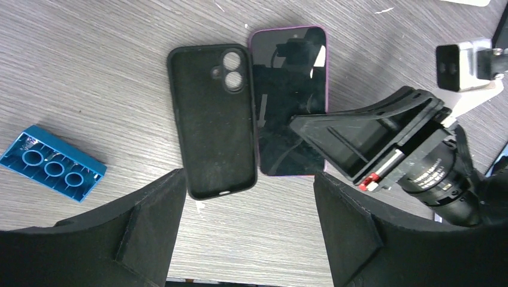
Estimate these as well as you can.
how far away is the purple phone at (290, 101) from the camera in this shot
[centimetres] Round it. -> 26 cm
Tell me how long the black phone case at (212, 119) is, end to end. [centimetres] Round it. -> 15 cm
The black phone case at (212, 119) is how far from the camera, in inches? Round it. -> 10 in
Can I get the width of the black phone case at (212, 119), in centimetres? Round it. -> 8 cm
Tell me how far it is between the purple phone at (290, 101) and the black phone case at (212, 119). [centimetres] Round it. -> 8 cm
